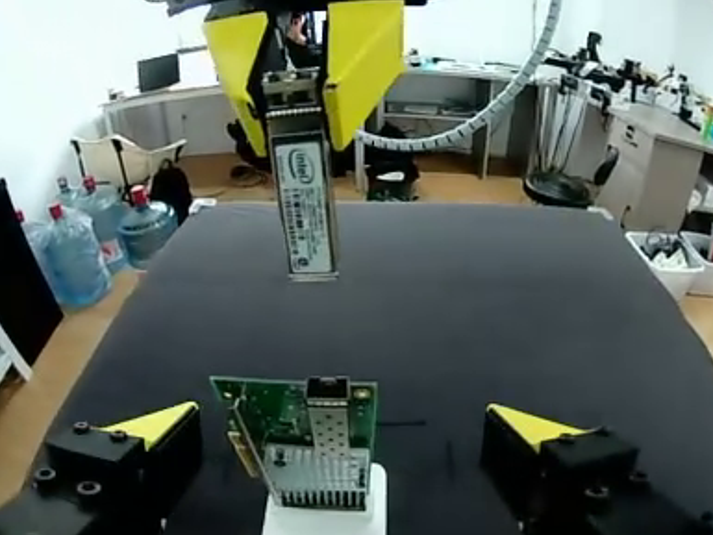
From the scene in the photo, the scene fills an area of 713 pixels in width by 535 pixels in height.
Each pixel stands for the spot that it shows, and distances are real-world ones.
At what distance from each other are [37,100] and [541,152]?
3.137 m

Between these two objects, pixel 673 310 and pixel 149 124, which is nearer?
pixel 673 310

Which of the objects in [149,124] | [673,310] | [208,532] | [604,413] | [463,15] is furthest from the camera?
[149,124]

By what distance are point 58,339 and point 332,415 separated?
5.747ft

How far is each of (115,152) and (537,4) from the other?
2.890m

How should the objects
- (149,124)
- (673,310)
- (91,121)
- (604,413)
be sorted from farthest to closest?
(149,124) → (91,121) → (673,310) → (604,413)

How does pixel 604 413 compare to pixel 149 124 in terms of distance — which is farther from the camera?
pixel 149 124

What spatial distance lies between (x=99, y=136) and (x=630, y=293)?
289.9 centimetres

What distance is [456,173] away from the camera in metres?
2.666

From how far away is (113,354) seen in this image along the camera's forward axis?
33.7cm

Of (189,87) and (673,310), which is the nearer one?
(673,310)

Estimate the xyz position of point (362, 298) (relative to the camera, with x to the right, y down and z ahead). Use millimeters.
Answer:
(6, 33, 412)

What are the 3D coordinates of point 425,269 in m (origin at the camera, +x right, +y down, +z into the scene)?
(0.080, 0.002, 0.450)

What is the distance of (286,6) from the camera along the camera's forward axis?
13.7 centimetres

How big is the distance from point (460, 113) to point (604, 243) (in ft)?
7.015

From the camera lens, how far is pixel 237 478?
24.6cm

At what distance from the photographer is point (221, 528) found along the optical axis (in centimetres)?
21.2

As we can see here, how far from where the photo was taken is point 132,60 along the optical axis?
7.765 ft

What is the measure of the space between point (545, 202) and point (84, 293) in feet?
6.781

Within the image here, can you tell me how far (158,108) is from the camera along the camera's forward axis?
2763mm

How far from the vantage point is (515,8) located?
217.6 centimetres

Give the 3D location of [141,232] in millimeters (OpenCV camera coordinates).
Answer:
(-843, -139, 1365)

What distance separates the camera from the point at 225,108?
2.797 meters
